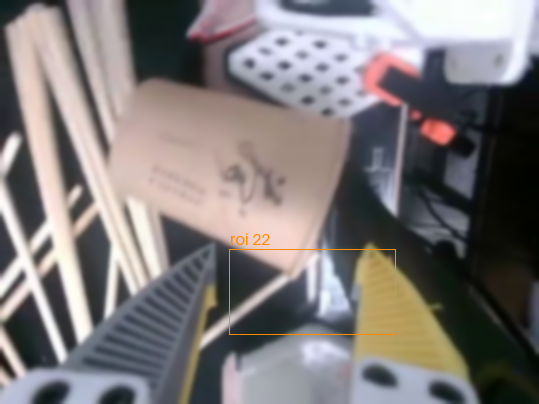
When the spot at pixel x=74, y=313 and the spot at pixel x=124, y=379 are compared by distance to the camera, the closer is the spot at pixel x=124, y=379.
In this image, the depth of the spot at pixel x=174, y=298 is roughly 4.0 inches.
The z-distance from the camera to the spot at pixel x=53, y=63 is 8.1 inches.
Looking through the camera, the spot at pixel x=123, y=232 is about 8.9 inches away.
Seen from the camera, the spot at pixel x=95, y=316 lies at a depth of 9.6 inches.
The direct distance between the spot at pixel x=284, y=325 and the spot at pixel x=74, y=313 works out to 5.2 inches.
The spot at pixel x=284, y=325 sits 9.3 inches from the camera.
